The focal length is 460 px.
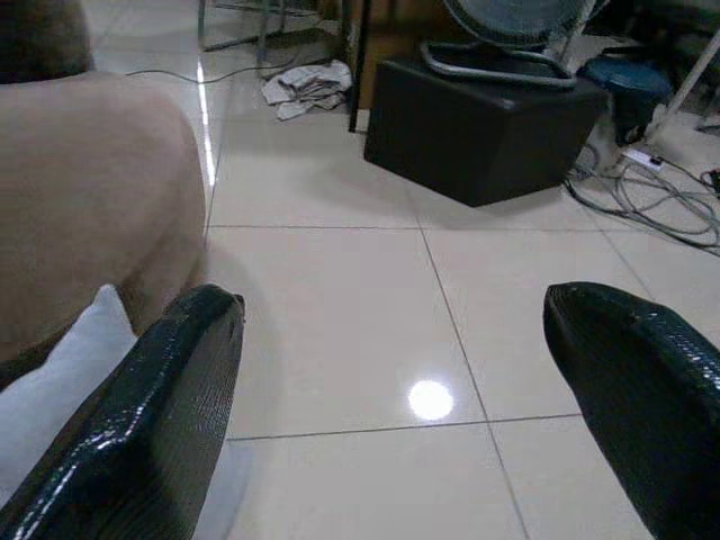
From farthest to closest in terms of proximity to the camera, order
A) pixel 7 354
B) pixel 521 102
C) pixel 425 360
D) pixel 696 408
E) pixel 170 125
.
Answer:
pixel 521 102 → pixel 425 360 → pixel 170 125 → pixel 7 354 → pixel 696 408

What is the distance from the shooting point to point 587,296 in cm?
8.9

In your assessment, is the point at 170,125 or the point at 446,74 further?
the point at 446,74

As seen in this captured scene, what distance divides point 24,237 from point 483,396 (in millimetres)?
750

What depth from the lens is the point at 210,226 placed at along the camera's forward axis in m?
1.080

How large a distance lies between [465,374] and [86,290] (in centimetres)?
66.3

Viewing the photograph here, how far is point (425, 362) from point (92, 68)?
0.868 meters

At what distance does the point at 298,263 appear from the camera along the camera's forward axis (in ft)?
3.382

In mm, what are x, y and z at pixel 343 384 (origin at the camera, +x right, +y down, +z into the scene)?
(-34, 215, 836)

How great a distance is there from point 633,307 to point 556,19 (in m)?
1.275

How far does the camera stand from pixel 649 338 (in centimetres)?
7.1

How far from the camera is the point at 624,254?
1.234 m

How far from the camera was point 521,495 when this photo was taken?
0.742 metres

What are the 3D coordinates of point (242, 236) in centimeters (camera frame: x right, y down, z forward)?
(-28.1, -7.0, 106.9)

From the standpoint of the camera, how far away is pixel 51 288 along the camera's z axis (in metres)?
0.467

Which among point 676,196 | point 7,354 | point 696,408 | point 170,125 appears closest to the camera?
point 696,408

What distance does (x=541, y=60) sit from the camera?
4.203 ft

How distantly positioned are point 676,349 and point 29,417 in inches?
18.63

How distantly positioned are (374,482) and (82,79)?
32.66 inches

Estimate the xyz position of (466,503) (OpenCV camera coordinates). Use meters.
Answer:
(0.163, 0.373, 0.719)

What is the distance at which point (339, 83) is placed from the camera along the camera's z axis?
1.543 m

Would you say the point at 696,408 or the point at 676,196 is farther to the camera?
the point at 676,196

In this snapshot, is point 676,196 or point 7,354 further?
point 676,196
